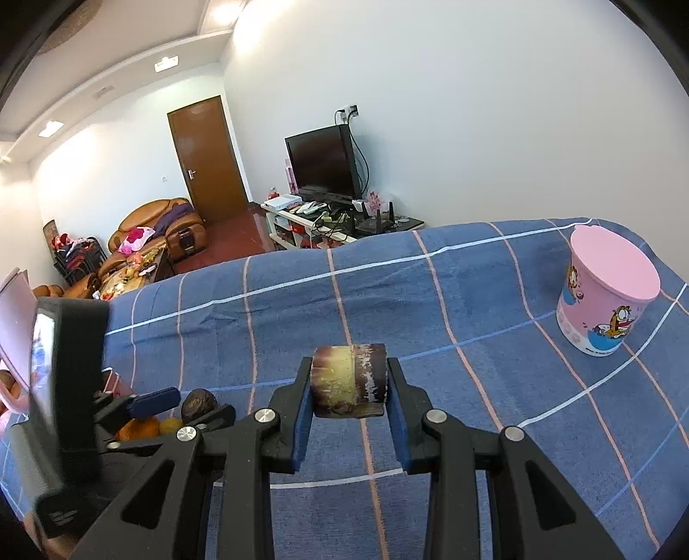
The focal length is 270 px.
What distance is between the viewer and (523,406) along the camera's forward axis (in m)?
0.147

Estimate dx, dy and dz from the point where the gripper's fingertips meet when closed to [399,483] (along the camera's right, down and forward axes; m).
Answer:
(0.031, 0.077, 0.001)

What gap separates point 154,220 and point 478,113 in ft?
12.071

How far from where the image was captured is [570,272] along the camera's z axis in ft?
0.552

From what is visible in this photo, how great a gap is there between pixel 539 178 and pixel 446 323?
853mm

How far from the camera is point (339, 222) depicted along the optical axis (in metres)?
1.363

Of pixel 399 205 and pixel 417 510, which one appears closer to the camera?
pixel 417 510

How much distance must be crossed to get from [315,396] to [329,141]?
155.6 cm

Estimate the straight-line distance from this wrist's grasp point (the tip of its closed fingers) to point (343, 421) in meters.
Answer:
0.069

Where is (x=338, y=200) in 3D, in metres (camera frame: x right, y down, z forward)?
(-0.050, -0.571, 1.500)

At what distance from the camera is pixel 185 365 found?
0.234 meters

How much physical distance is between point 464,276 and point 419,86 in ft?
3.641

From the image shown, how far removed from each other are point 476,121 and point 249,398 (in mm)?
1101

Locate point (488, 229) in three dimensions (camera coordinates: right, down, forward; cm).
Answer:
(14.7, -7.0, 24.2)

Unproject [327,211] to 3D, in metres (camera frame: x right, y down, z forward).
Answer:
(-0.113, -0.504, 1.514)

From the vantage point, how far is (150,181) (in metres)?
2.806

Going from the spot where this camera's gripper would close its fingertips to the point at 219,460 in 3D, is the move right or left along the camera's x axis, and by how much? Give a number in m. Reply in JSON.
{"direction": "left", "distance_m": 0.040}

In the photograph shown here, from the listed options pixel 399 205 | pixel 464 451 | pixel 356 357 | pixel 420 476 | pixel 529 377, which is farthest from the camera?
pixel 399 205

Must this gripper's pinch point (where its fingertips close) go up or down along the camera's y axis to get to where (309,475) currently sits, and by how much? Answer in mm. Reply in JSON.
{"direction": "down", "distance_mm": 80}

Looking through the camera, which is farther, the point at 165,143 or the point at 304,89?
the point at 165,143

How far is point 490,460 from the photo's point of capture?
60 millimetres

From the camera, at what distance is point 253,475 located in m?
0.051

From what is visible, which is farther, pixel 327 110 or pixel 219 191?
pixel 219 191

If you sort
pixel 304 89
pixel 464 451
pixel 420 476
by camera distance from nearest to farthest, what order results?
pixel 464 451
pixel 420 476
pixel 304 89

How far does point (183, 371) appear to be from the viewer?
23.0cm

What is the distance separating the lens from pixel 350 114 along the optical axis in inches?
49.90

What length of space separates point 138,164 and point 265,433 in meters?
4.390
